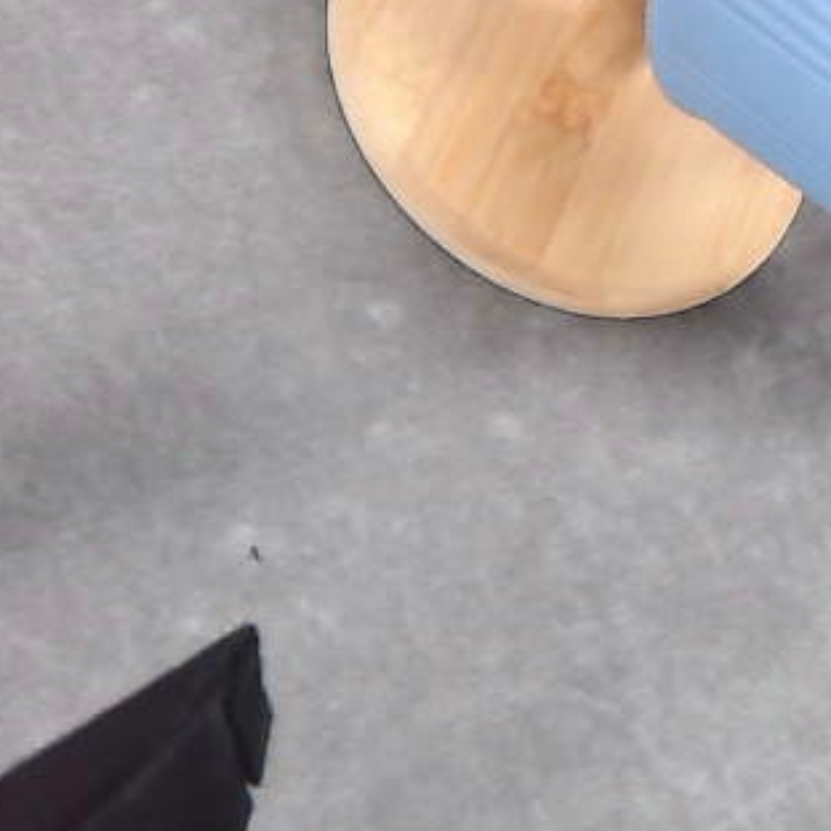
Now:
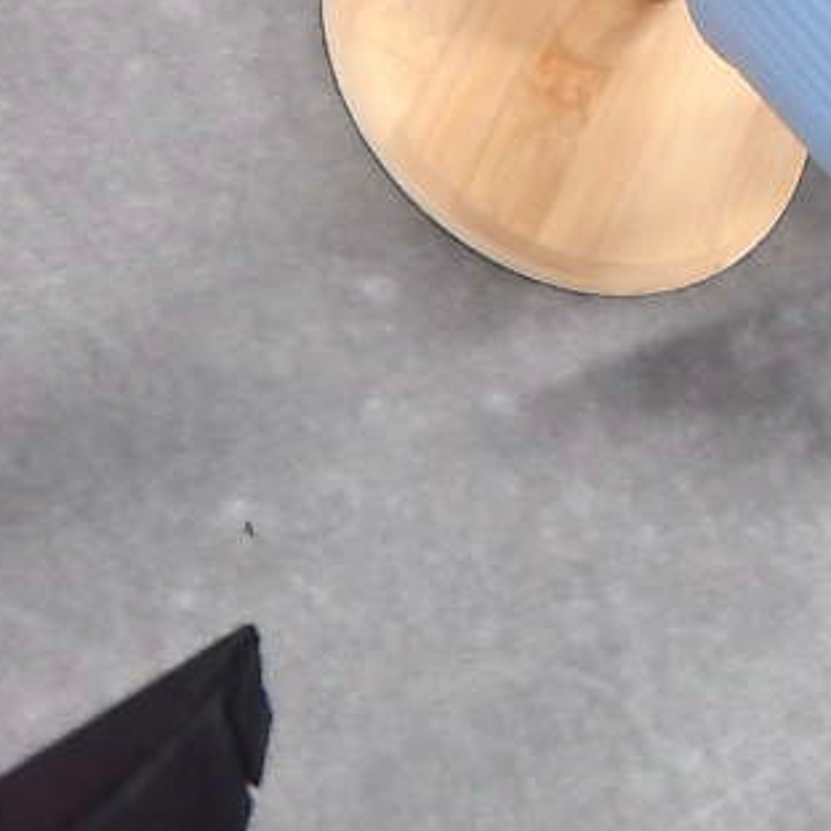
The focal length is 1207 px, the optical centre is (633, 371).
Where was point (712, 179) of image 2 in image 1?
[714, 202]
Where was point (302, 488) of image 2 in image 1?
[307, 512]
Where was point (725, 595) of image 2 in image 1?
[730, 616]
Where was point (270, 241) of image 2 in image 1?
[275, 266]
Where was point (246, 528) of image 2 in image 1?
[252, 553]
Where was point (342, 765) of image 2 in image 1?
[348, 789]
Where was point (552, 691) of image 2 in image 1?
[557, 713]
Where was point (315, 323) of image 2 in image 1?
[320, 348]
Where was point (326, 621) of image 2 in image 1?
[332, 645]
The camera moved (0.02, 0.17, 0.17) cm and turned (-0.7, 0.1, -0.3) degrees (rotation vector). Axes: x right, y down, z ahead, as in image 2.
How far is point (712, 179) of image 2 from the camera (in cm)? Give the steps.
Same point in image 1: (714, 202)
Lens distortion: small
Corrected for the turn = (714, 202) rotated by (0.7, -0.1, 0.3) degrees = (713, 187)
Disparity in y = 187 - 179 = 8 px, too small to triangulate
Depth ≈ 35.5 cm
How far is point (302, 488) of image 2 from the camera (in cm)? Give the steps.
Same point in image 1: (307, 512)
Lens distortion: small
Corrected for the turn = (307, 512) rotated by (0.7, -0.1, 0.3) degrees = (304, 495)
Disparity in y = 495 - 488 = 7 px, too small to triangulate
Depth ≈ 29.5 cm
